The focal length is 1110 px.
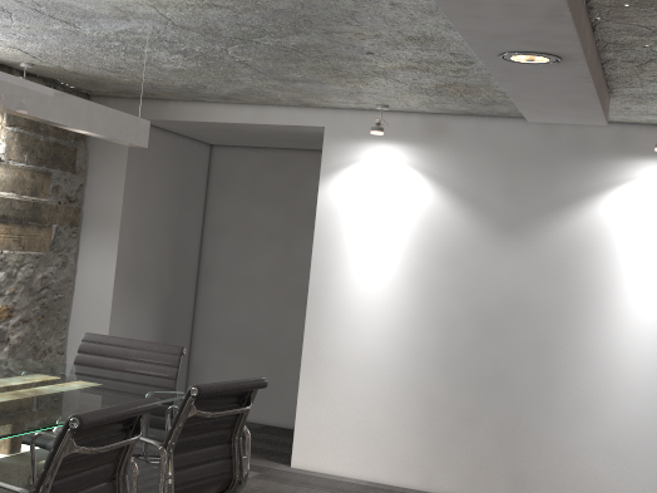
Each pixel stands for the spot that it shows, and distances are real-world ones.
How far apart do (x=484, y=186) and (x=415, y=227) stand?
0.46 m

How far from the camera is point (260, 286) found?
26.8ft

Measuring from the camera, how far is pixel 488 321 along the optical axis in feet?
20.9

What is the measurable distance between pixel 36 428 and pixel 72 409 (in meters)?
0.38

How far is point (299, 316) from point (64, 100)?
4453 millimetres

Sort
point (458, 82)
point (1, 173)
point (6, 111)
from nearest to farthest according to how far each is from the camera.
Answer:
point (6, 111) < point (458, 82) < point (1, 173)

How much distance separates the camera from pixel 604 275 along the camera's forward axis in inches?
244

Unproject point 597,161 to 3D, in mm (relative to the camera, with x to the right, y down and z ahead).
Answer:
(1460, -469, 6228)

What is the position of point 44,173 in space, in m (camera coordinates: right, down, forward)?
(-1.71, -0.44, 6.59)

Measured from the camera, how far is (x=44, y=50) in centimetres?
547

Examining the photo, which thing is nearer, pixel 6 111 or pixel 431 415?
pixel 6 111

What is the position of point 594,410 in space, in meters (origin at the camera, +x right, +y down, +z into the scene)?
(1.42, 0.88, 6.19)

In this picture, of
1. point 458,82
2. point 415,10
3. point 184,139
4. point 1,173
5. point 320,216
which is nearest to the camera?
point 415,10

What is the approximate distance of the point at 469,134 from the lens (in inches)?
253

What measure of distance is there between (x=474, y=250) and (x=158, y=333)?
8.18 feet

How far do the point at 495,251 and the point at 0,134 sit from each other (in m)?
2.86

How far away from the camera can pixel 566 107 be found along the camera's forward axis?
492 centimetres

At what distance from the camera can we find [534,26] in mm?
3394

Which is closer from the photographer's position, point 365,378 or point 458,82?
point 458,82

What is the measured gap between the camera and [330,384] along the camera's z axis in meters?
6.60

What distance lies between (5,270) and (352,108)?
7.36ft

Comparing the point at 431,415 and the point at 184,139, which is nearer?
the point at 431,415

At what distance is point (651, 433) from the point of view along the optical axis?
6108 millimetres
